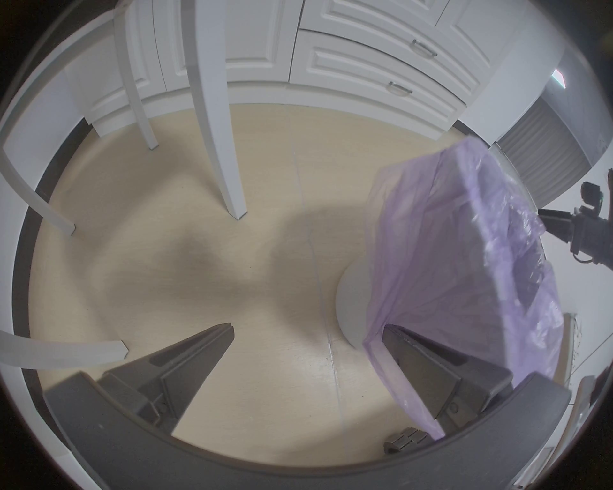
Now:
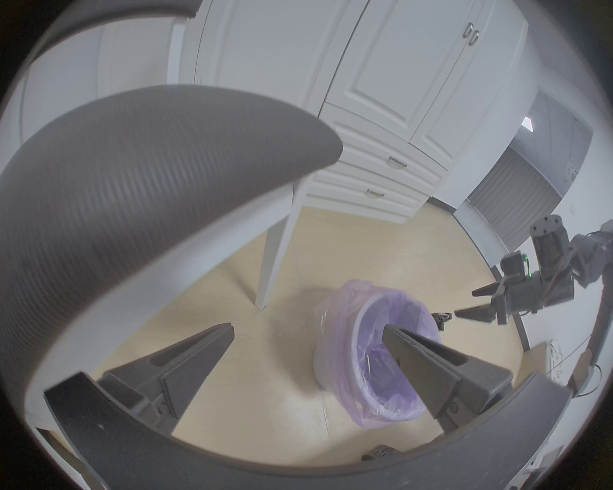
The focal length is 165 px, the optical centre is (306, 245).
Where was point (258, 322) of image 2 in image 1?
[235, 235]
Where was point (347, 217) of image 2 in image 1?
[366, 120]
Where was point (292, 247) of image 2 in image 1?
[291, 143]
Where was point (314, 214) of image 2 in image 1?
[322, 114]
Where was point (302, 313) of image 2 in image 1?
[304, 222]
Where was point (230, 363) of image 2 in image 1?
[192, 298]
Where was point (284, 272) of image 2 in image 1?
[279, 170]
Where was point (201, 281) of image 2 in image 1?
[165, 193]
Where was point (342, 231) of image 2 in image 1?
[360, 132]
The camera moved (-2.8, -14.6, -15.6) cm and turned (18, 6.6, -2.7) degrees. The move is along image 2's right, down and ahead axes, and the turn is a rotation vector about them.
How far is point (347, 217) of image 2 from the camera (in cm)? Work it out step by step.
Same point in image 1: (366, 120)
Lens distortion: too large to triangulate
Estimated depth ~ 84.0 cm
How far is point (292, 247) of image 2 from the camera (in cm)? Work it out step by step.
Same point in image 1: (291, 143)
Lens distortion: too large to triangulate
Estimated depth ~ 60.7 cm
